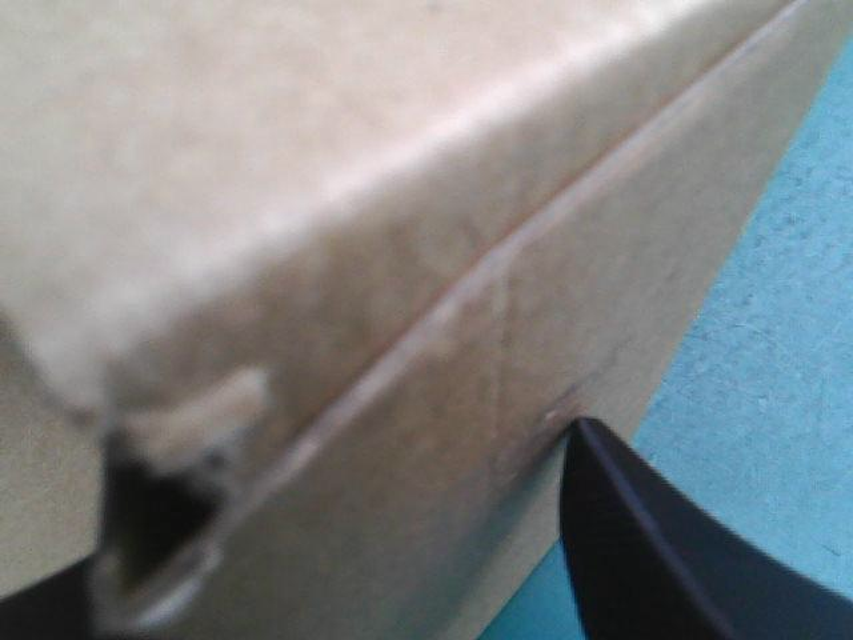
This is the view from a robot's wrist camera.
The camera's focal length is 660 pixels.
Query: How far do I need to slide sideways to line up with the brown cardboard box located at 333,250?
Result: Left: 8 millimetres.
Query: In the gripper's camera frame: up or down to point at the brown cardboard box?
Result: Up.
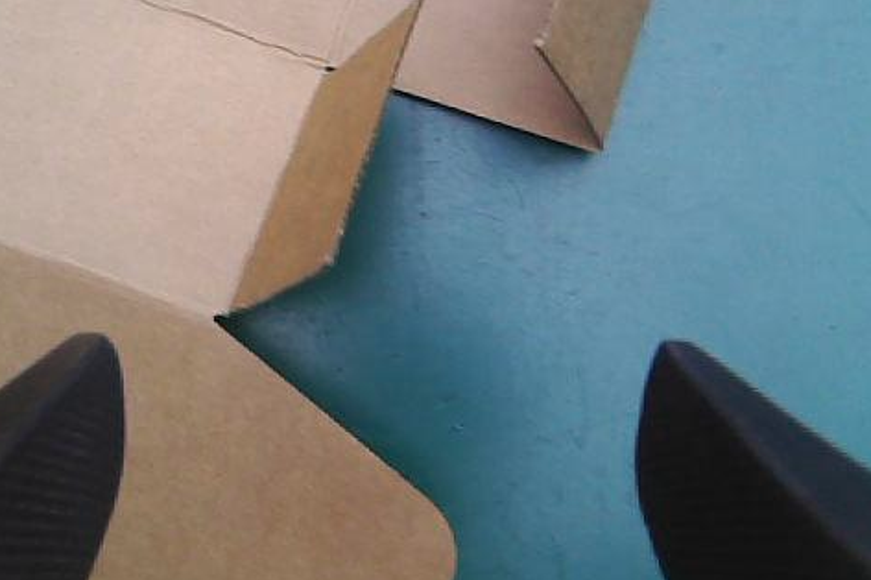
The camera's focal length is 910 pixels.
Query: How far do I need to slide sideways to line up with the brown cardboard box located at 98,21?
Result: Left: 106 millimetres.
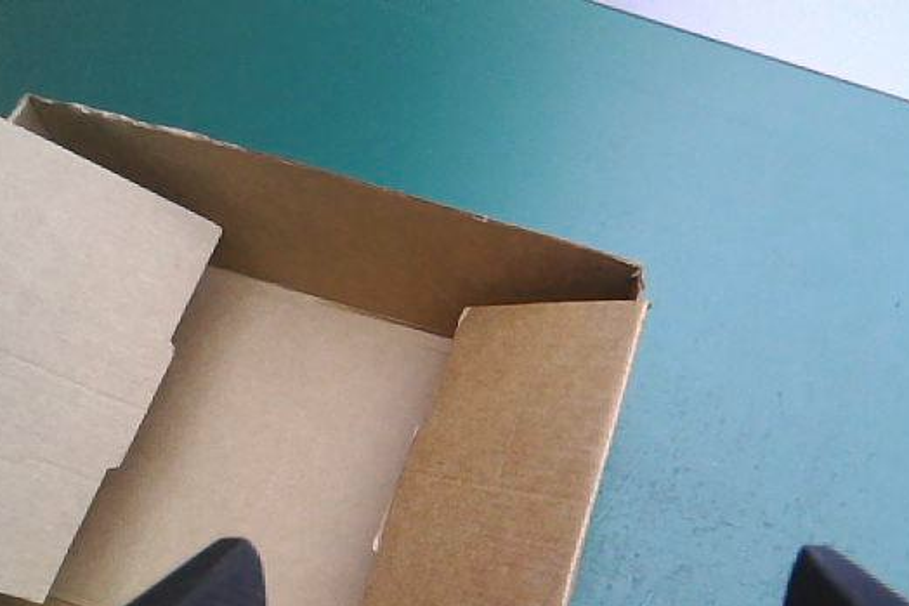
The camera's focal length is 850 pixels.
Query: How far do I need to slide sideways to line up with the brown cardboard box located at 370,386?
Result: Left: 77 millimetres.
